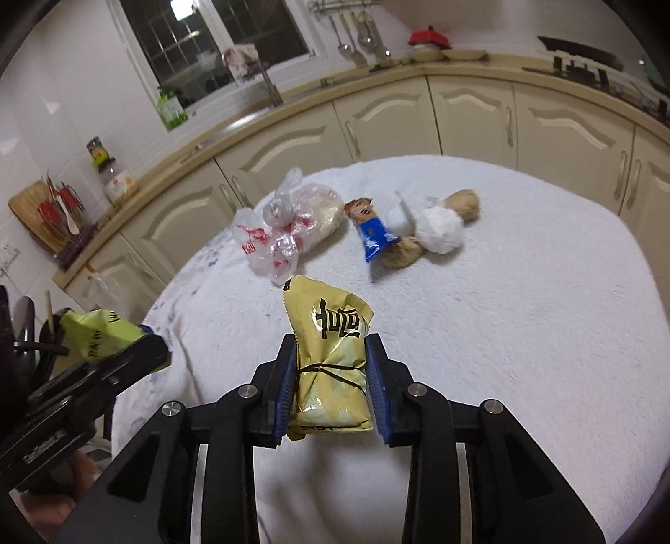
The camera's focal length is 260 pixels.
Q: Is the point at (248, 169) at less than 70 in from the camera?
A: yes
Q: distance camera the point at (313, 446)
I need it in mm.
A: Its depth is about 125 mm.
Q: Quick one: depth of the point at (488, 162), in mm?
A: That's 755 mm.
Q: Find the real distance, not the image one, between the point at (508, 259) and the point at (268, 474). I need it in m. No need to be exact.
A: roughly 0.22 m
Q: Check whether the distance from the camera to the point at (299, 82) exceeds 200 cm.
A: no
